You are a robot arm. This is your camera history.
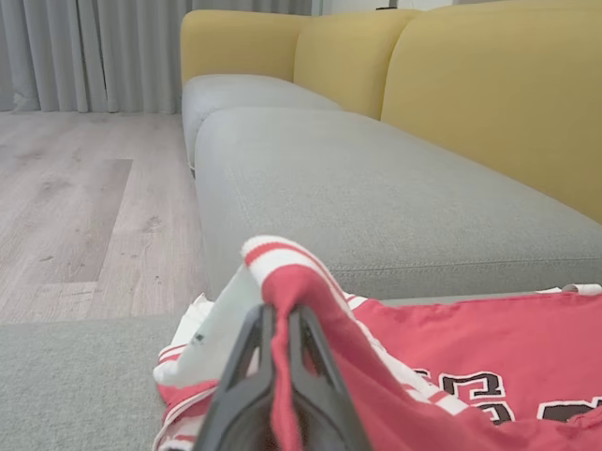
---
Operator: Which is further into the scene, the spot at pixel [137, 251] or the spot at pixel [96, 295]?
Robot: spot at pixel [137, 251]
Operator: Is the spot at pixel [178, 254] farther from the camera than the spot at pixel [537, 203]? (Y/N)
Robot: Y
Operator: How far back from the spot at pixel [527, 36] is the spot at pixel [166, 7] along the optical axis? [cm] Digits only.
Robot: 223.5
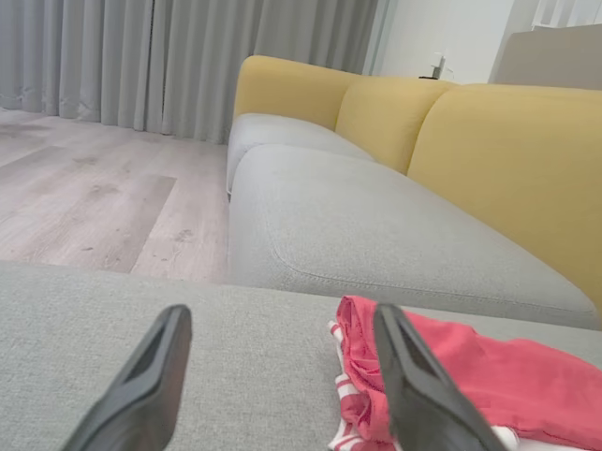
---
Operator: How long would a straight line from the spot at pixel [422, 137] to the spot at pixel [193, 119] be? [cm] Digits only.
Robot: 235.3
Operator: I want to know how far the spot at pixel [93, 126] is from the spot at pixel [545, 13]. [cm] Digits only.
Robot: 281.6
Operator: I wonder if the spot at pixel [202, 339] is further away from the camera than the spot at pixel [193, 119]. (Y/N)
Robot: N
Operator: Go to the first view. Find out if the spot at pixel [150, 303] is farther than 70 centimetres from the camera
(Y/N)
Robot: Y
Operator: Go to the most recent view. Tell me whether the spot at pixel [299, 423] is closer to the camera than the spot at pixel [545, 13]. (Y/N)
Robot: Y
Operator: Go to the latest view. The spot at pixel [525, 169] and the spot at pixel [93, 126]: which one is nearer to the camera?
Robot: spot at pixel [525, 169]
